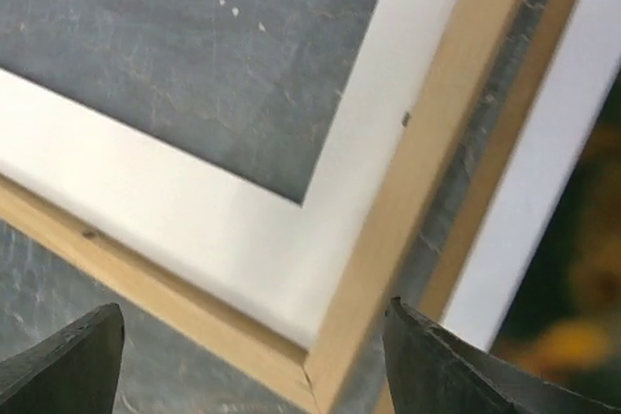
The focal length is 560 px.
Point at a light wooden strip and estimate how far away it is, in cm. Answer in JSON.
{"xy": [415, 156], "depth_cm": 17.9}
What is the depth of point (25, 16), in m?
0.270
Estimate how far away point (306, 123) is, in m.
0.209
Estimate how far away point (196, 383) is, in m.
0.251
